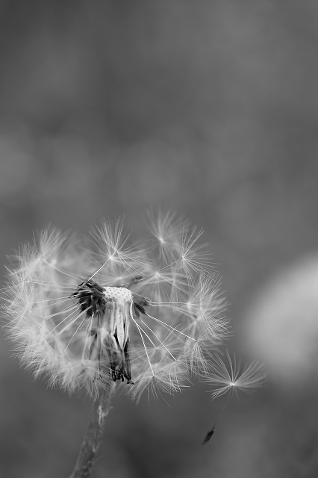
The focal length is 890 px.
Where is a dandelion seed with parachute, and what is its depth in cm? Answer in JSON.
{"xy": [232, 381], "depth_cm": 14.5}
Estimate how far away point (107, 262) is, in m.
0.162
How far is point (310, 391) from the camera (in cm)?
16.8
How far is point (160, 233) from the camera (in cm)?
17.3
